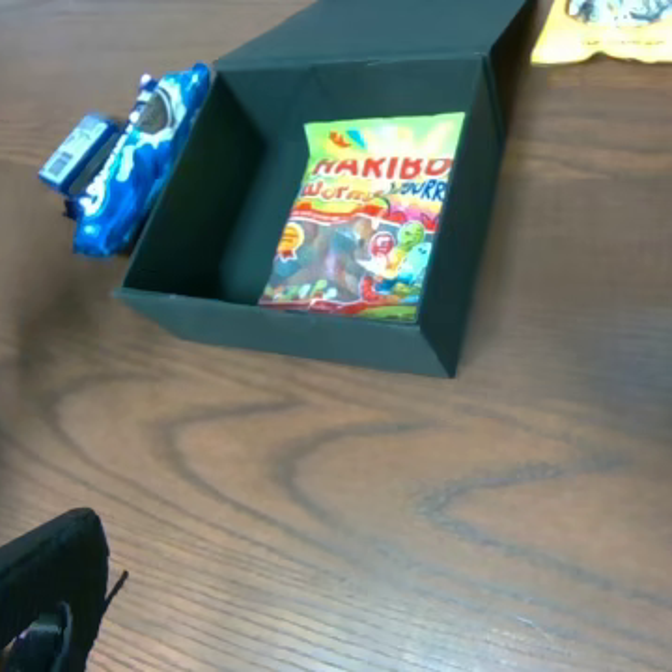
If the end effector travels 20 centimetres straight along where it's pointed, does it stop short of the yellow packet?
yes
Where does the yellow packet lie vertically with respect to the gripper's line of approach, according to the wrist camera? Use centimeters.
8.9 centimetres up
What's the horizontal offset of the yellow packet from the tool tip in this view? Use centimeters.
16.9 centimetres right
